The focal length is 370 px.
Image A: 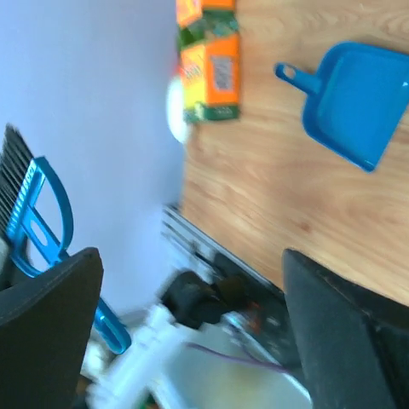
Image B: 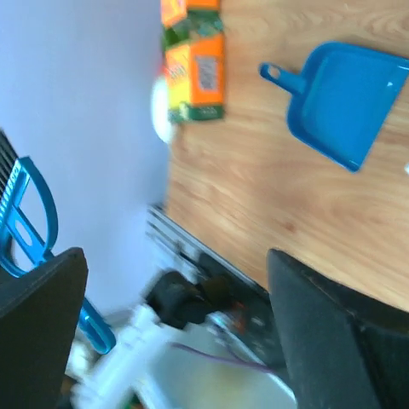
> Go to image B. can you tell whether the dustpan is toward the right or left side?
right
